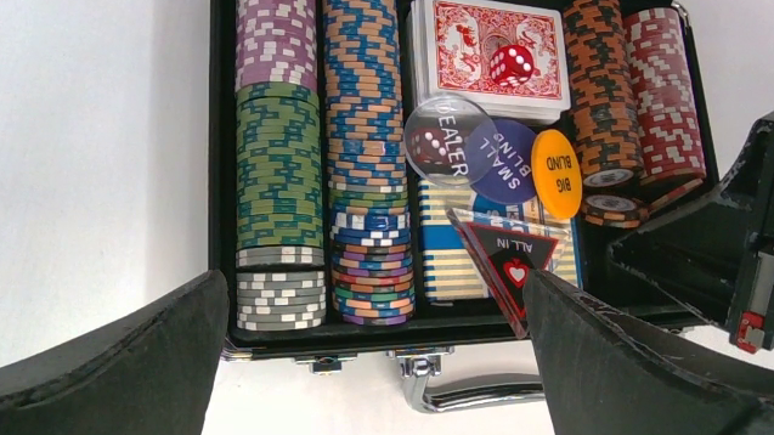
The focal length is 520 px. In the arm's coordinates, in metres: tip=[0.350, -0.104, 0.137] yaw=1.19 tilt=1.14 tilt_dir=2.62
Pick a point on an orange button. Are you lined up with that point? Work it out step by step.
Orange button: pixel (555, 164)
Going straight down, the gripper lands at: (322, 305)
Error right in the image ≈ 0.123 m
Error up in the image ≈ 0.076 m
Image right, in the arm's axes = (cos(yaw), sin(yaw)) = (cos(1.19), sin(1.19)) = (0.372, 0.928)
Image up, in the arm's axes = (-sin(yaw), cos(yaw)) = (-0.928, 0.372)
Move = error right * image right + error up * image up = 0.123 * (0.372, 0.928) + 0.076 * (-0.928, 0.372) = (-0.025, 0.142) m
Target = tip + move = (0.350, -0.104) + (-0.025, 0.142) = (0.325, 0.038) m
Distance to move = sqrt((-0.025)^2 + 0.142^2) = 0.144 m
Lined up (within 0.02 m)? 0.144 >= 0.02, so no
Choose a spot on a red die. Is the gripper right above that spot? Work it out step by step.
Red die: pixel (513, 58)
Going straight down, the gripper lands at: (322, 305)
Error right in the image ≈ 0.098 m
Error up in the image ≈ 0.132 m
Image right, in the arm's axes = (cos(yaw), sin(yaw)) = (cos(1.19), sin(1.19)) = (0.372, 0.928)
Image up, in the arm's axes = (-sin(yaw), cos(yaw)) = (-0.928, 0.372)
Move = error right * image right + error up * image up = 0.098 * (0.372, 0.928) + 0.132 * (-0.928, 0.372) = (-0.086, 0.140) m
Target = tip + move = (0.350, -0.104) + (-0.086, 0.140) = (0.264, 0.036) m
Distance to move = sqrt((-0.086)^2 + 0.140^2) = 0.164 m
Lined up (within 0.02 m)? 0.164 >= 0.02, so no
